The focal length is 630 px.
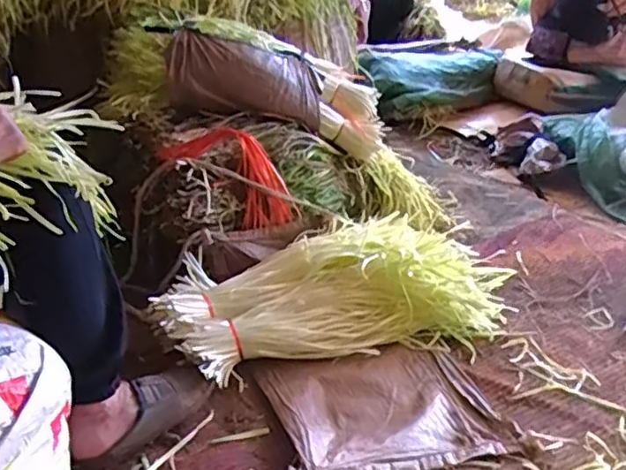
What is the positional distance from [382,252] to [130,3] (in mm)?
902

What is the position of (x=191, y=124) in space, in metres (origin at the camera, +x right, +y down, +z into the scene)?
(-0.263, -0.239, 1.366)

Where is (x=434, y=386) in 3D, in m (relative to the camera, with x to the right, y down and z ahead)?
(0.202, 0.251, 1.050)

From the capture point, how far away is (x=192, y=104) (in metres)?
1.358

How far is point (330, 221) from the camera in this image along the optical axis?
133.5 cm

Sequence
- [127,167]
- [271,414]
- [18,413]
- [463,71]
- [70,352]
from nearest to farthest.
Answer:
[18,413]
[70,352]
[271,414]
[127,167]
[463,71]

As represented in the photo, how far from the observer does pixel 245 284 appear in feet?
3.798

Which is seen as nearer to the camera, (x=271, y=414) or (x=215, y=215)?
(x=271, y=414)

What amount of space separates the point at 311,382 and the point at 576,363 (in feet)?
1.555

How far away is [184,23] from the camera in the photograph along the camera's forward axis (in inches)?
57.53

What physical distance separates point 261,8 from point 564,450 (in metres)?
1.368

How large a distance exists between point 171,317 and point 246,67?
2.000ft

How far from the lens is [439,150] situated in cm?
212.7

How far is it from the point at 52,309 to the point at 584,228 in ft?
3.995

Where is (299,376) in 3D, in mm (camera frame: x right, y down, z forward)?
(-22, 237, 1060)

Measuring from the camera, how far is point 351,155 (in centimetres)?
145.5

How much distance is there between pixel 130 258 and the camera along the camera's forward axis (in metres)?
1.334

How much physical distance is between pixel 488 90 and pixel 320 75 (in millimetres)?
1192

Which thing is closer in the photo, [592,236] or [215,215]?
[215,215]

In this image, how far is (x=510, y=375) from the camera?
1080mm

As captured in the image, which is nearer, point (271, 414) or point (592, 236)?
point (271, 414)

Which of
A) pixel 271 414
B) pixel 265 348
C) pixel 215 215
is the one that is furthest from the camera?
pixel 215 215

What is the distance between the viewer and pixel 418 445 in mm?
923
